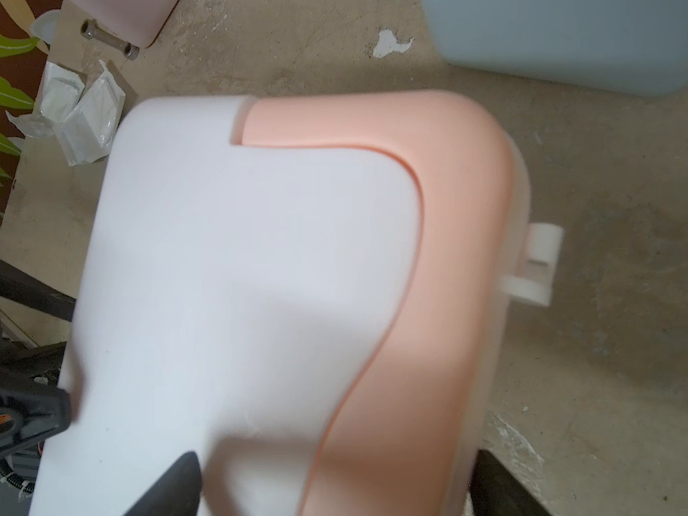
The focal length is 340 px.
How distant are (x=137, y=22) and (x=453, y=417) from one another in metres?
0.479

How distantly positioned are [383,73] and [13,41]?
633 millimetres

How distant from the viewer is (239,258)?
0.097 metres

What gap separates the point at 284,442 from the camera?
82 mm

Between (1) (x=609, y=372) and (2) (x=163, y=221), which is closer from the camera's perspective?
(2) (x=163, y=221)

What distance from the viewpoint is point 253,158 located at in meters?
0.102

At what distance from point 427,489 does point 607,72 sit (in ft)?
0.714

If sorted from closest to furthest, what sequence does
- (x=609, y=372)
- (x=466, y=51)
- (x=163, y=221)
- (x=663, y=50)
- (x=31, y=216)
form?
(x=163, y=221) → (x=663, y=50) → (x=609, y=372) → (x=466, y=51) → (x=31, y=216)

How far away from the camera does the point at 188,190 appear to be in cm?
11.3

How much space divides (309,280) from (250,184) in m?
0.034

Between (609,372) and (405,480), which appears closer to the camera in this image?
(405,480)

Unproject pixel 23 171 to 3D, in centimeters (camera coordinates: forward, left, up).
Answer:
(50.7, 48.6, 12.1)

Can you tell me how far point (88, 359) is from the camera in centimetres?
12.8

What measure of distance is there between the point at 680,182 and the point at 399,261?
198 millimetres

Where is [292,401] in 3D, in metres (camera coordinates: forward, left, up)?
(0.083, 0.013, -0.033)

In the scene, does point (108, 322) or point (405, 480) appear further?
point (108, 322)

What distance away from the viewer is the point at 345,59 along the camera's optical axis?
0.939ft

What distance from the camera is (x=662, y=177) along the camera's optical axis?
18.9 centimetres

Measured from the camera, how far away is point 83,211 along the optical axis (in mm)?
422

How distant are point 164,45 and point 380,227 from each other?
438mm

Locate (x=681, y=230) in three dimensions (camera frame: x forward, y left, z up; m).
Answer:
(0.183, -0.172, 0.013)

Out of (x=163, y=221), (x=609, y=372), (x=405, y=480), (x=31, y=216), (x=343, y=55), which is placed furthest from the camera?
(x=31, y=216)

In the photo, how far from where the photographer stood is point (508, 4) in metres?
0.174
